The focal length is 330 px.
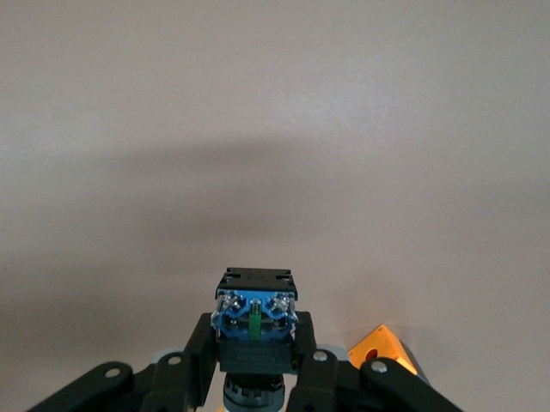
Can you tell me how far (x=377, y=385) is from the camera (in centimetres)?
9.9

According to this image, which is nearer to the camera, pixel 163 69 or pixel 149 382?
pixel 149 382

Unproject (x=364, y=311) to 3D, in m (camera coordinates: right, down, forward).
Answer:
(0.125, 0.148, 0.472)

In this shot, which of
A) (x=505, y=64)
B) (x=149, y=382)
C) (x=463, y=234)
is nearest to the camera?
(x=149, y=382)

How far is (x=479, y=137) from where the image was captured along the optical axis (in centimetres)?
41.5

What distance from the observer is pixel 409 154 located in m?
0.420

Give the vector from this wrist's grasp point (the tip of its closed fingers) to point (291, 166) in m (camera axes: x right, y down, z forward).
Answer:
(0.030, -0.112, 0.262)

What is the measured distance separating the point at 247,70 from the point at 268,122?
0.065m

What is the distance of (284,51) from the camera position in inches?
15.51

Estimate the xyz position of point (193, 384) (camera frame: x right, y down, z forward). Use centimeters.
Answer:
(-2.9, 6.2, 11.6)

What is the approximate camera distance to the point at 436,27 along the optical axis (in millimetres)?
385

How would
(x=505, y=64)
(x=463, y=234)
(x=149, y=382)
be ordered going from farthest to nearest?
1. (x=463, y=234)
2. (x=505, y=64)
3. (x=149, y=382)

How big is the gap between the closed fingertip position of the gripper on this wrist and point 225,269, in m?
0.303

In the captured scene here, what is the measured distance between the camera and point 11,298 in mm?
474

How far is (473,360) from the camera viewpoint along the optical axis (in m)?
0.489

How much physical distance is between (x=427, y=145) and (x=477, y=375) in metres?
0.358

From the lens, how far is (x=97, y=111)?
412 mm

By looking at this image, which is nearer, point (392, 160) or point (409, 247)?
point (392, 160)

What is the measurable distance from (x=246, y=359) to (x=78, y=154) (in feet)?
1.304

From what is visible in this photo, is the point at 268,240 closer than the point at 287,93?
No

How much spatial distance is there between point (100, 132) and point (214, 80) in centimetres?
16.1

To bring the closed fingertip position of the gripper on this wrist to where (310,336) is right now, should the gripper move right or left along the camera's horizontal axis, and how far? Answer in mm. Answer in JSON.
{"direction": "right", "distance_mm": 24}

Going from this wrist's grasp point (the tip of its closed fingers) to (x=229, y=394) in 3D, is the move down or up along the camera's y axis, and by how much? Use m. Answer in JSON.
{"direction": "down", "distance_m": 0.022}

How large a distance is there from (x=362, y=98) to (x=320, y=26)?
0.319ft

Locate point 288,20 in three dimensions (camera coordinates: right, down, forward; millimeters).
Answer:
(13, -219, 386)

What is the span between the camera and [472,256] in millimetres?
452

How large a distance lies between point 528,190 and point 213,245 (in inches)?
16.56
